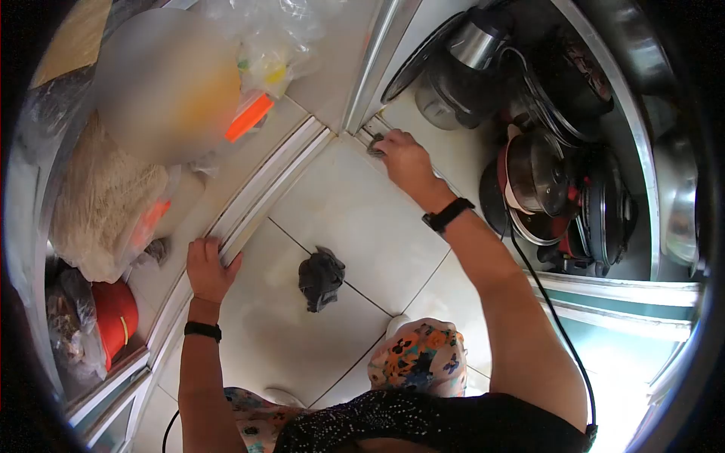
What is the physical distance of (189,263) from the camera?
0.34 metres

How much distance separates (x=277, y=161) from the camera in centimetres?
41.1

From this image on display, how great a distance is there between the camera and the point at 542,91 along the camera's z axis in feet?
1.03

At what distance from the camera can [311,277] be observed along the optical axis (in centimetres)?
53.2

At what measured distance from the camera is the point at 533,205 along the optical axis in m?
0.36

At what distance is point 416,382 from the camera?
23.4 centimetres

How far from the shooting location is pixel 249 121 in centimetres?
28.3

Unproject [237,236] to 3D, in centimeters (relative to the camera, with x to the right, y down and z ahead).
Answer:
(-23.1, 3.6, 39.5)

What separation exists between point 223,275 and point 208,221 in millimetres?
110

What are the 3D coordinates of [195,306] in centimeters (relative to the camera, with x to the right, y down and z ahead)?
(-30.0, 16.4, 32.3)

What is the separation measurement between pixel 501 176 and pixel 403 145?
200mm

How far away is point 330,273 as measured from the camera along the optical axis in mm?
533

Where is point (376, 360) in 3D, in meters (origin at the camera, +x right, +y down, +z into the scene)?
(0.022, 0.204, 0.286)

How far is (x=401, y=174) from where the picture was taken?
368mm
